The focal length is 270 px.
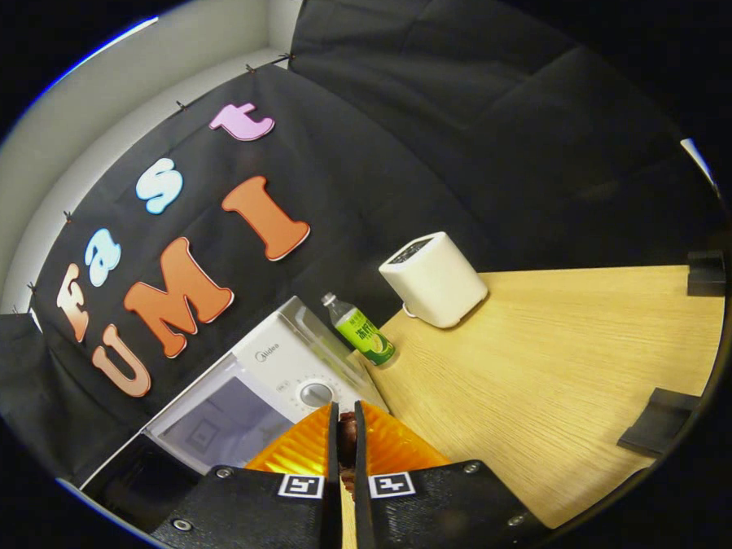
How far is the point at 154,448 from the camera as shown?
24.20 inches

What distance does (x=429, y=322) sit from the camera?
507mm

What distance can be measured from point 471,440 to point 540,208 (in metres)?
0.726

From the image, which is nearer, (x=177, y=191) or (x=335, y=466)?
(x=335, y=466)

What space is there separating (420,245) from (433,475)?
44.2cm

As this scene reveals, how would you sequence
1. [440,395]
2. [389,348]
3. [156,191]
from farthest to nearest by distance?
[156,191] → [389,348] → [440,395]

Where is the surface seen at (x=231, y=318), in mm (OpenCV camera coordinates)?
(-407, 151, 708)

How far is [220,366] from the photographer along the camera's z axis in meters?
0.292

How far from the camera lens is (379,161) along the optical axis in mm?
812

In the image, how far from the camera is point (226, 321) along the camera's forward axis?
706 millimetres

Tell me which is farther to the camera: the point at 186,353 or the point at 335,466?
the point at 186,353

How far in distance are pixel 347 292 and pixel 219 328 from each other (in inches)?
16.65

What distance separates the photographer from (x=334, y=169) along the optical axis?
0.785m

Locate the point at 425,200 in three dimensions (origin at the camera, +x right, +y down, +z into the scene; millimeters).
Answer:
(203, -282, 834)

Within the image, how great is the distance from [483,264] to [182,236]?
40.16 inches

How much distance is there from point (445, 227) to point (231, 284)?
2.352ft

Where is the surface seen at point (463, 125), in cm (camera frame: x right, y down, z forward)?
(30.4, -50.8, 62.8)

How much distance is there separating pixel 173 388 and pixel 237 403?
0.440 meters

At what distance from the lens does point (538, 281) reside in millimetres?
368

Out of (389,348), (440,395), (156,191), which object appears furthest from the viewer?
(156,191)

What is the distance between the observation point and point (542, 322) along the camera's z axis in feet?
0.949

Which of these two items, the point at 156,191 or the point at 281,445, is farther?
the point at 156,191

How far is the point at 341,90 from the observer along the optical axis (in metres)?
0.793
